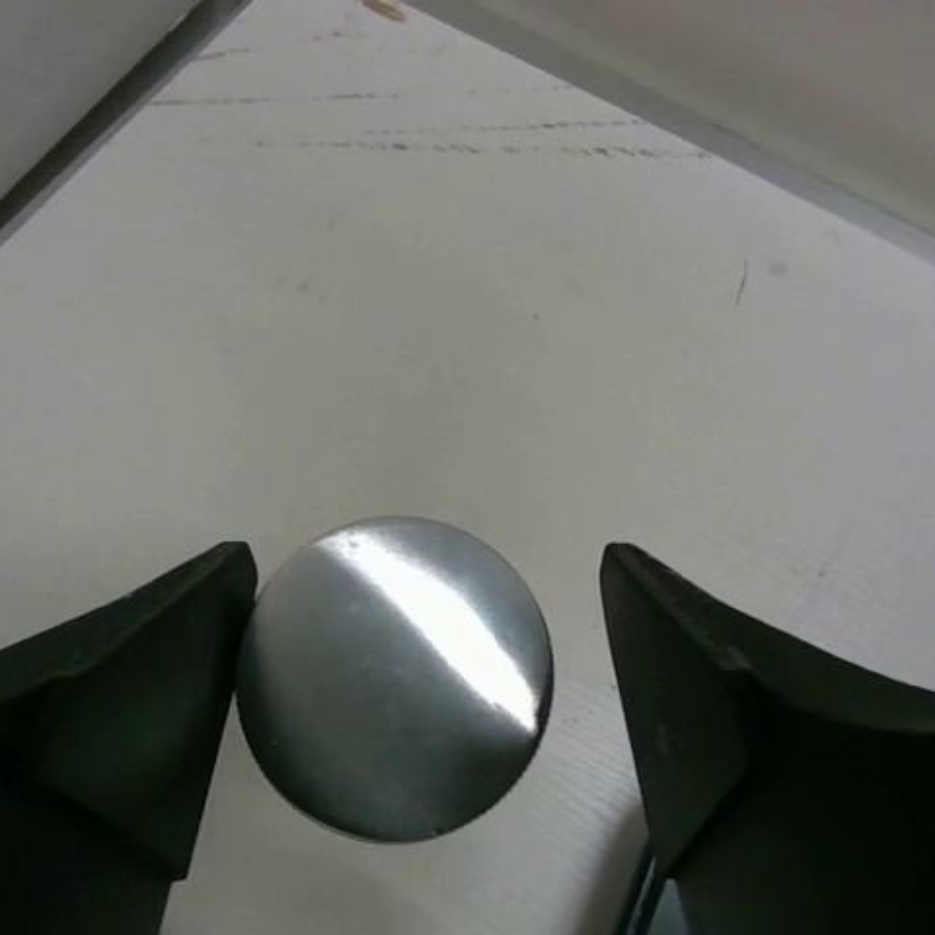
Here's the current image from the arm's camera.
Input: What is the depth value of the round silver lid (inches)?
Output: 5 in.
